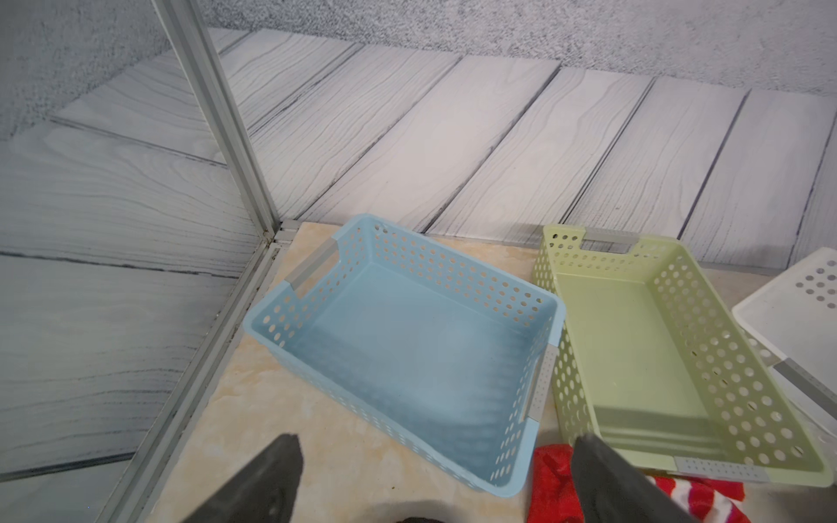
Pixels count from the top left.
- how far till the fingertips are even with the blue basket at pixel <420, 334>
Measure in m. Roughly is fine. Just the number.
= 0.25
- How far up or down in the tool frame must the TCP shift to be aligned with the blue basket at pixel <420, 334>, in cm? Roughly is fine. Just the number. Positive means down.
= 15
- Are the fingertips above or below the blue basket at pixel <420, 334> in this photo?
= below
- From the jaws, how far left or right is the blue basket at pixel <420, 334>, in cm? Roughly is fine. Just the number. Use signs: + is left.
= 1
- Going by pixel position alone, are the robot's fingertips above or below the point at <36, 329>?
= below
